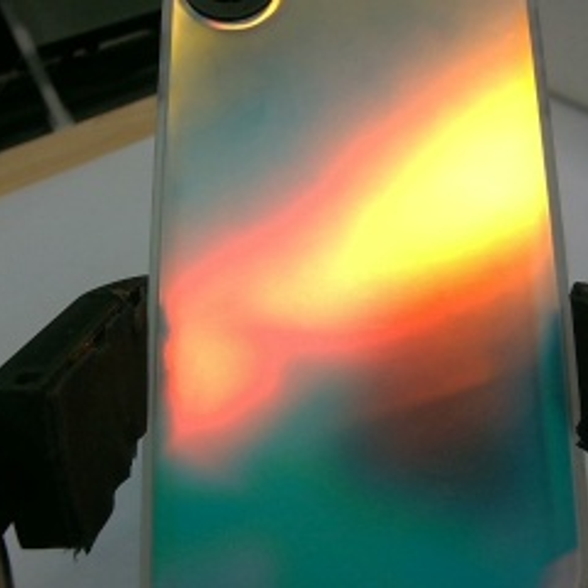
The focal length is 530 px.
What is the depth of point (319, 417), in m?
0.08
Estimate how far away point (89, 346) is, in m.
0.07
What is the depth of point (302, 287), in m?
0.08
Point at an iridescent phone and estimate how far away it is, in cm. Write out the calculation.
Location: (354, 305)
Opposite edges: (150, 294), (567, 294)
Span in the image = 567 - 150 = 417 px
True span ≈ 6.4 cm
Depth = focal length * true span / span in the image = 530 * 6.4 / 417 = 8.1 cm
